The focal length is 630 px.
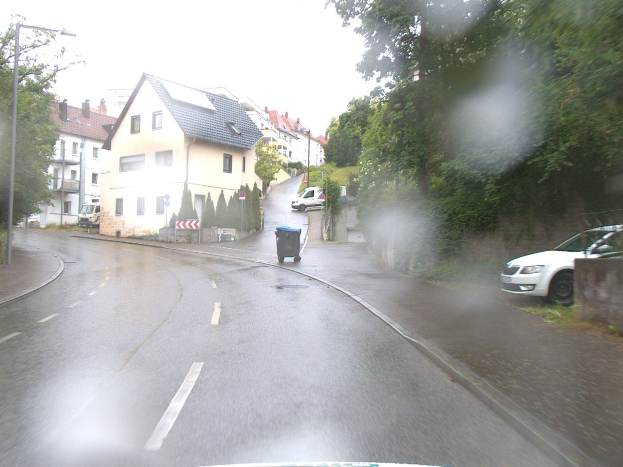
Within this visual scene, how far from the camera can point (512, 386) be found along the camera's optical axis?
19.4ft

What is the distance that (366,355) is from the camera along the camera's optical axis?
798 centimetres

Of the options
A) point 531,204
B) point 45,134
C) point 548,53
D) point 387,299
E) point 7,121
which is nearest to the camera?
point 548,53

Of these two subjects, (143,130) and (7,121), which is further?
(143,130)

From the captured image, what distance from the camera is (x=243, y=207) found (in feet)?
141

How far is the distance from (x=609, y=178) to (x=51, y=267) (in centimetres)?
1805

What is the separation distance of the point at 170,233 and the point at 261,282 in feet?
87.9

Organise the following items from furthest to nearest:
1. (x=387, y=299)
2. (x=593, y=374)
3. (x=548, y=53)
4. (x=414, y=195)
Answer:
(x=414, y=195) → (x=387, y=299) → (x=593, y=374) → (x=548, y=53)

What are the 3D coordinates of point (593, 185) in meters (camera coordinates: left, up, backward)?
(-8.00, 1.29, -18.01)

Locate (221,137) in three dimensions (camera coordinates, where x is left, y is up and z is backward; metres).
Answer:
(6.66, 6.82, -46.53)

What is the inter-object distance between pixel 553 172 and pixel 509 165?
53.8 inches

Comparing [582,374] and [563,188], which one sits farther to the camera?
[563,188]

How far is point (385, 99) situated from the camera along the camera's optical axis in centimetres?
1961

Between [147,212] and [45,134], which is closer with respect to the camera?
[45,134]

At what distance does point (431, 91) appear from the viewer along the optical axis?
56.9ft

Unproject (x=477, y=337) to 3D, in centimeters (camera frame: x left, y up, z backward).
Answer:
(-229, -137, -875)

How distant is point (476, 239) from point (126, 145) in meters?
35.7

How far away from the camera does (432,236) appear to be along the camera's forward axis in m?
18.9

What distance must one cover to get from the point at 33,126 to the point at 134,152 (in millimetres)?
21417

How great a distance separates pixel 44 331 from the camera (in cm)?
942

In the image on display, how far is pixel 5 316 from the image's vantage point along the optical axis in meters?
11.2

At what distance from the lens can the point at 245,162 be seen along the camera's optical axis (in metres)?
49.8

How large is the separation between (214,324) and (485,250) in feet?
35.5
